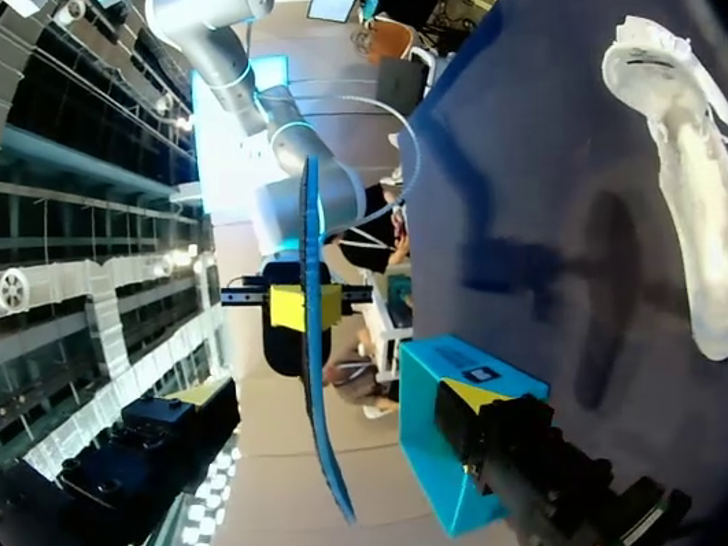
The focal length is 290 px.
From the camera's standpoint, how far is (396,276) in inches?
88.54

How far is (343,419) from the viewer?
2.30 meters

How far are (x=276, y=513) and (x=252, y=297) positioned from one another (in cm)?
201.7

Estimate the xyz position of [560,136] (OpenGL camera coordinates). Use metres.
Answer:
(0.272, 0.183, -0.296)

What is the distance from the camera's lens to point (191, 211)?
234.27 inches

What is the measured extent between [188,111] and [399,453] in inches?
304.65

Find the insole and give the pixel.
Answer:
(314, 347)

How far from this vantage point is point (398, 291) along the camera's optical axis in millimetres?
2056

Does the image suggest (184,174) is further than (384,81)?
Yes

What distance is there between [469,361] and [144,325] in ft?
19.14

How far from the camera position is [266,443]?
2.02 meters

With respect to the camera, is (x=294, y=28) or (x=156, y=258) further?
(x=156, y=258)

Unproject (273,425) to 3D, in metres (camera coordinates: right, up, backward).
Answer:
(-0.754, -1.323, -2.164)

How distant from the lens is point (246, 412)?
223.4cm

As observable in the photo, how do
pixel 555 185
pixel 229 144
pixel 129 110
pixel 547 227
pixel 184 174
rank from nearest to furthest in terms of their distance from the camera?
1. pixel 555 185
2. pixel 547 227
3. pixel 229 144
4. pixel 129 110
5. pixel 184 174

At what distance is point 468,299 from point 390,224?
3.858 ft

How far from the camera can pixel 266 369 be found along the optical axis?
98.38 inches

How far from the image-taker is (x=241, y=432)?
81.43 inches
